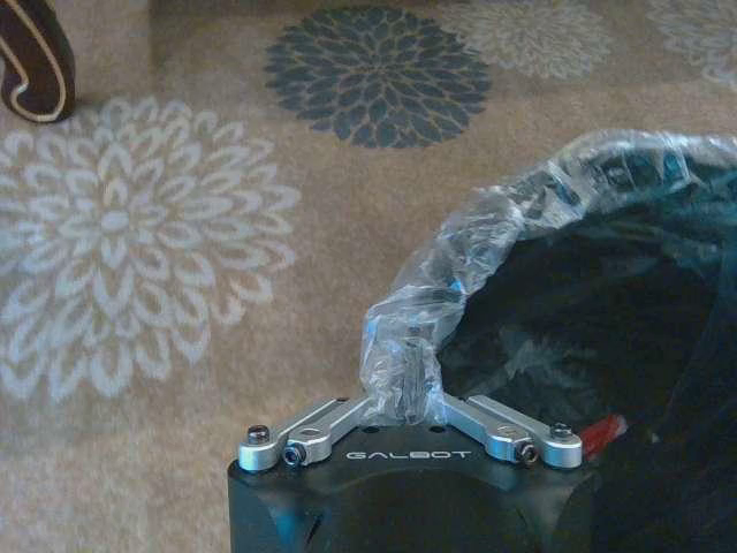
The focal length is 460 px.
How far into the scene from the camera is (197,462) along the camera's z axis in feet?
1.431

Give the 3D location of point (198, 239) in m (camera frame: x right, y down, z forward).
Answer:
(-0.214, -0.055, 0.562)

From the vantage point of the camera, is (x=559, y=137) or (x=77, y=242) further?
(x=559, y=137)

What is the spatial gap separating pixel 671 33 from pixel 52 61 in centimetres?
109.3

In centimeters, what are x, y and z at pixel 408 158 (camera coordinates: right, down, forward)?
(5.5, -18.3, 66.6)

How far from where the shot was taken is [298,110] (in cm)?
69.4

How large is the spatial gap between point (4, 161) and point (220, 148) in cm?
27.5

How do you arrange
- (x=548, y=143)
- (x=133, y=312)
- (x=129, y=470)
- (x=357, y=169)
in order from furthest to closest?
(x=548, y=143) > (x=357, y=169) > (x=133, y=312) > (x=129, y=470)

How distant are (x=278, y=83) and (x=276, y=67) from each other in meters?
0.040

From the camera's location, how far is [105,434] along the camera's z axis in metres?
0.440

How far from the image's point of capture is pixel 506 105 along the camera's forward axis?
0.748 metres

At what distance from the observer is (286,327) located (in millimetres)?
515

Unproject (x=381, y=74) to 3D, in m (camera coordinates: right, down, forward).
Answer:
(0.018, -0.350, 0.758)

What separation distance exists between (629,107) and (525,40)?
8.99 inches

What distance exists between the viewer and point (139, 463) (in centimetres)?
43.0

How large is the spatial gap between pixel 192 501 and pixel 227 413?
0.279 feet

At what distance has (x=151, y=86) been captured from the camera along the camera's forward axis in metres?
0.688

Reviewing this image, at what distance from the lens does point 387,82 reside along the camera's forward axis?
0.747 meters

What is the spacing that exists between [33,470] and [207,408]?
0.160 metres

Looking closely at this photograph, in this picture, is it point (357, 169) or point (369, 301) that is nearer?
point (369, 301)

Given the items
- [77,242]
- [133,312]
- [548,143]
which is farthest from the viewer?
[548,143]

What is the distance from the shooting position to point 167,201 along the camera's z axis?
23.04 inches

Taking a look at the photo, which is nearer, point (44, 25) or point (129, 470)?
point (129, 470)
